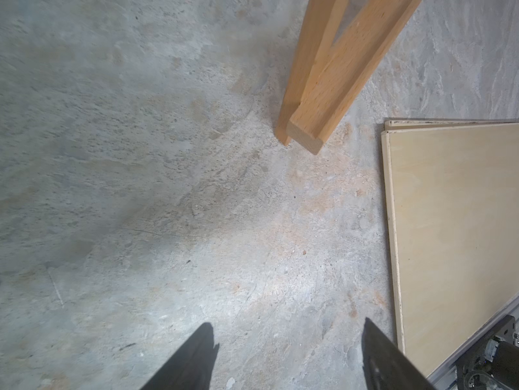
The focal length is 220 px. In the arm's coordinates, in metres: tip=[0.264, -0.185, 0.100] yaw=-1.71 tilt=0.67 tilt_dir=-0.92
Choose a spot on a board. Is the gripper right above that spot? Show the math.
Board: at (461, 171)
Going straight down, the gripper lands at: (235, 272)
Error right in the image ≈ 0.333 m
Error up in the image ≈ 0.093 m
Image right, in the arm's axes = (cos(yaw), sin(yaw)) = (cos(-1.71), sin(-1.71)) = (-0.139, -0.990)
Image up, in the arm's axes = (-sin(yaw), cos(yaw)) = (0.990, -0.139)
Move = error right × image right + error up × image up = 0.333 × (-0.139, -0.990) + 0.093 × (0.990, -0.139) = (0.046, -0.343) m
New position = tip + move = (0.264, -0.185) + (0.046, -0.343) = (0.310, -0.528) m
Distance to move = √(0.046² + (-0.343)²) = 0.346 m
Lined up (within 0.02 m)? 0.346 ≥ 0.02, so no
